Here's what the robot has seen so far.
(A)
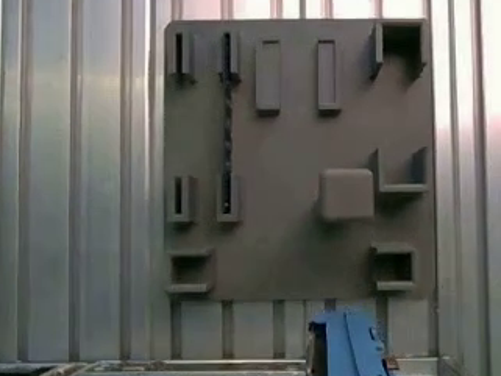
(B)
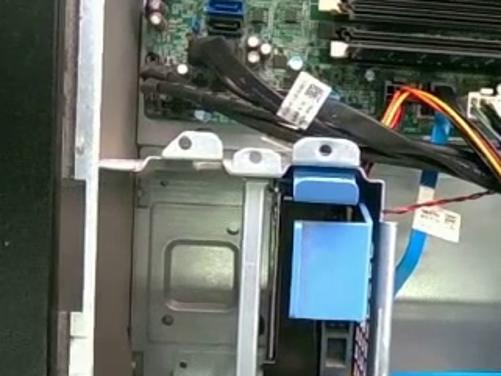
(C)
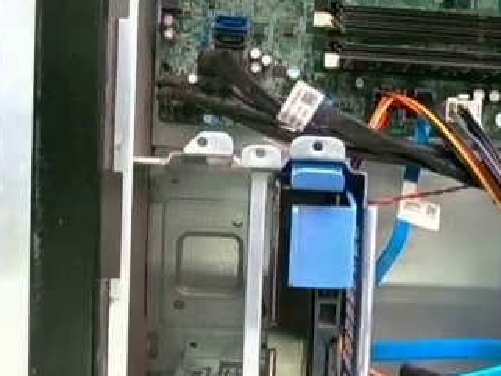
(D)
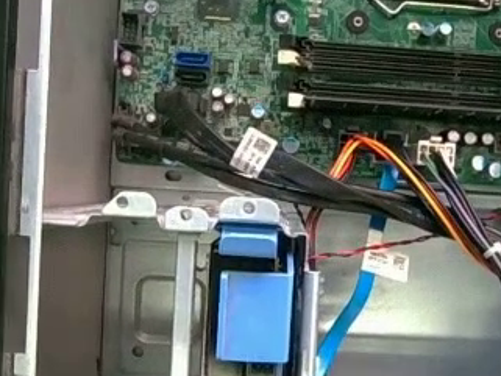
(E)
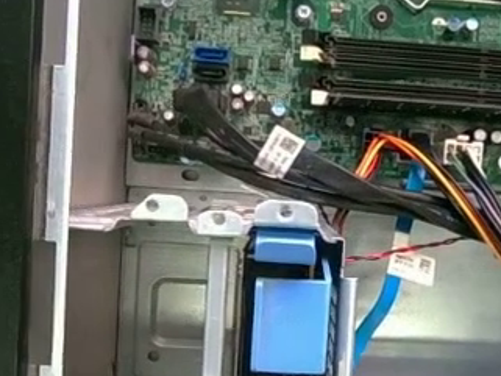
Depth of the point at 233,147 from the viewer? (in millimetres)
247 millimetres

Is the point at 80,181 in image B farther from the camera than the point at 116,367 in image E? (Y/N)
N

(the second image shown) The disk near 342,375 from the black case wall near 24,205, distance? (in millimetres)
93 millimetres

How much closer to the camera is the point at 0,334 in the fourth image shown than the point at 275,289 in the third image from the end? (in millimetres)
32 millimetres

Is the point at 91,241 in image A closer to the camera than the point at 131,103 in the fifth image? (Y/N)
N

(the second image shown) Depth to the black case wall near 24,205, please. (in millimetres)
146 millimetres

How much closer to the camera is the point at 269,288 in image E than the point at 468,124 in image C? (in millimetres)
125 millimetres

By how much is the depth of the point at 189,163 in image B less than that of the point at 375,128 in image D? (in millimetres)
145 millimetres

